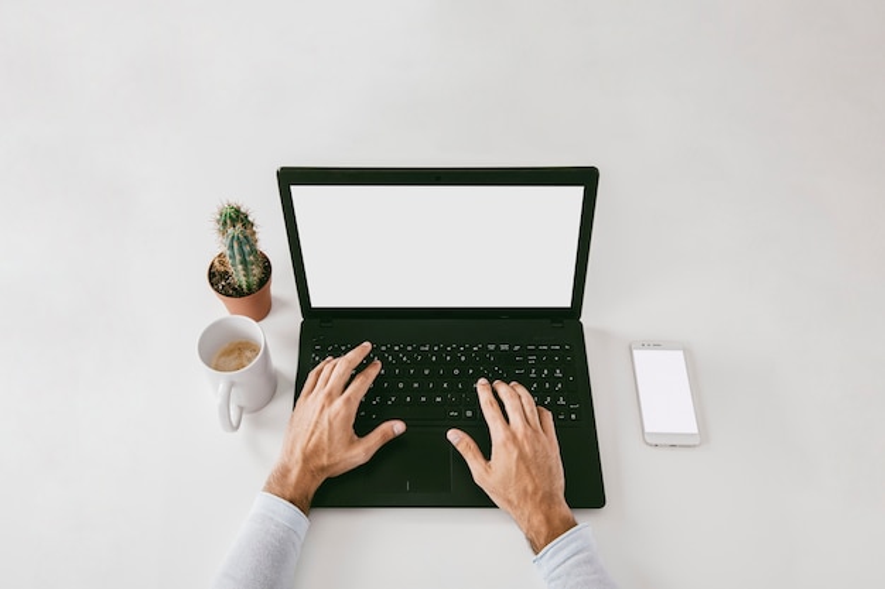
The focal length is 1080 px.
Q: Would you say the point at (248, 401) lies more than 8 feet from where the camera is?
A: No
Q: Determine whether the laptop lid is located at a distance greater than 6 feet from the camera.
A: No
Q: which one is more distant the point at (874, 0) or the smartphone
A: point at (874, 0)
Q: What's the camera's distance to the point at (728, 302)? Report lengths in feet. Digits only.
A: 4.6
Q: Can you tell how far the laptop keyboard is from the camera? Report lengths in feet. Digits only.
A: 4.4
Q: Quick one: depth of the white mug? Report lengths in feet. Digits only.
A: 4.1
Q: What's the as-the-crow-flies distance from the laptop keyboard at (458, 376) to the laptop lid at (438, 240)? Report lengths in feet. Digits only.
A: 0.6
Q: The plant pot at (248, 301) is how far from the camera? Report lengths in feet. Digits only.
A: 4.5
